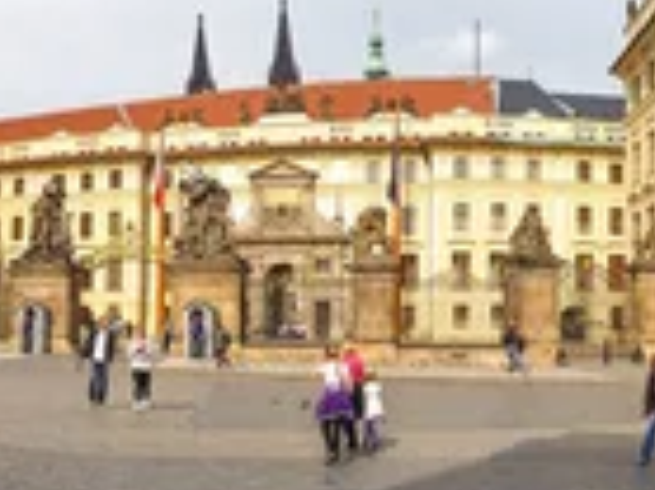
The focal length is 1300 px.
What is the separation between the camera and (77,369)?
33.2m

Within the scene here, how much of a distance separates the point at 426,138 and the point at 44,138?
25224 mm

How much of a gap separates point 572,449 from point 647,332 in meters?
19.9

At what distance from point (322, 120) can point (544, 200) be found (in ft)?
44.9

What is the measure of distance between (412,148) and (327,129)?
5.10m

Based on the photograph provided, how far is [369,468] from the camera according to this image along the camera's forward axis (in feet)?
44.6

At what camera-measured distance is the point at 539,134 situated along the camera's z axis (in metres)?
71.1

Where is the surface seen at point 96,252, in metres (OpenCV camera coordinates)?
(-11.51, 0.44, 77.64)

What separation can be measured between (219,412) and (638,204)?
3038 centimetres

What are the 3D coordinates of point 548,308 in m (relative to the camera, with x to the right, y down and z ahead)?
(5.78, 1.65, 34.38)

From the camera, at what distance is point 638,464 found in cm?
1423

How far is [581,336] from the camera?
39.9m

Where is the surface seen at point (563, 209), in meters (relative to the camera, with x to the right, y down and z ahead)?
(12.56, -2.00, 70.22)

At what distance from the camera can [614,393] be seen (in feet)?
87.3

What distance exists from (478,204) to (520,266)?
1468 inches

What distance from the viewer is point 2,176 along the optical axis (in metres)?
87.4

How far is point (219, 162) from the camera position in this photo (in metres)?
78.0

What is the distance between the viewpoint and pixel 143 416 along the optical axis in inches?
775
